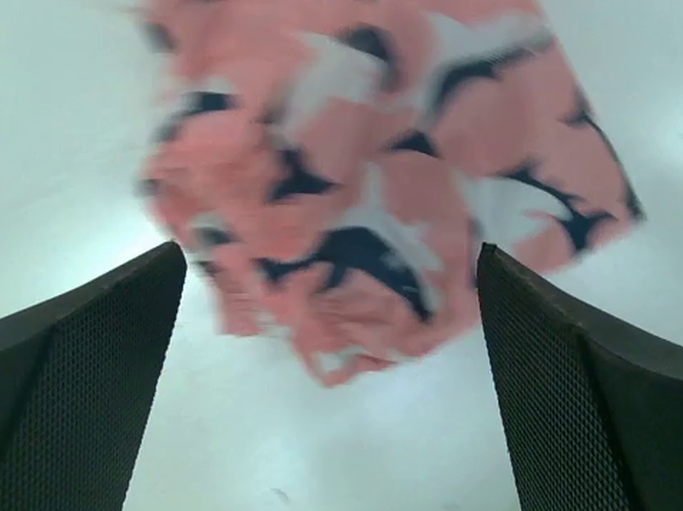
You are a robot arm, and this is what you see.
(1) distance left right from fingers to the shorts seen at <364, 128> (centimetres)? Leave out the unit. Count left as positive.
Solution: -1.4
(2) Robot self-check: advance 40 cm in gripper direction; still short of the shorts seen at <364, 128>? True or false?
Solution: False.
